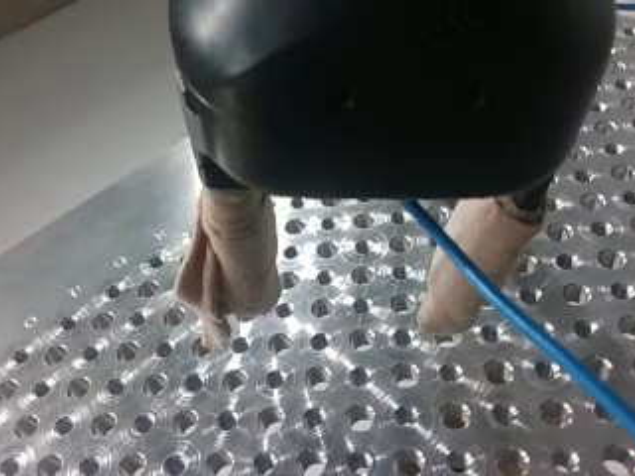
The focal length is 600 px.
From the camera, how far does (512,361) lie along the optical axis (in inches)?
7.35

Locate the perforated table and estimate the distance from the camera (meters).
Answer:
(314,425), 0.185 meters

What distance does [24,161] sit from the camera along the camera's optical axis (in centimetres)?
161.8

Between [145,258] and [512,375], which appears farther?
[145,258]

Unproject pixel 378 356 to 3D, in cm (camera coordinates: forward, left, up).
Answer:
(19.7, -2.0, -3.9)

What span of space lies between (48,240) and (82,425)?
101mm

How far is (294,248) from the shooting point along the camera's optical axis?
0.239 metres

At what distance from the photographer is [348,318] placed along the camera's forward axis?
0.210 metres

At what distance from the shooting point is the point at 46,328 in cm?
23.5

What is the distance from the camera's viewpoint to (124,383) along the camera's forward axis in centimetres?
21.0

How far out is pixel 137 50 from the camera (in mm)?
1936

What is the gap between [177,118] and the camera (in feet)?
5.351

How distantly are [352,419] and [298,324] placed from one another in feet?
0.138

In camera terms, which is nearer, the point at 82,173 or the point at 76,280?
the point at 76,280

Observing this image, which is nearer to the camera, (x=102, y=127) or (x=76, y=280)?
(x=76, y=280)

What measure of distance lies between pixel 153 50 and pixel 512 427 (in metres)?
1.938

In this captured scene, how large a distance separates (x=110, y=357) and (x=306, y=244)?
0.084m

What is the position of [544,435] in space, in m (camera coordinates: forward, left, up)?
(0.169, -0.064, -0.056)

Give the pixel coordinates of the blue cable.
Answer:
(534,338)
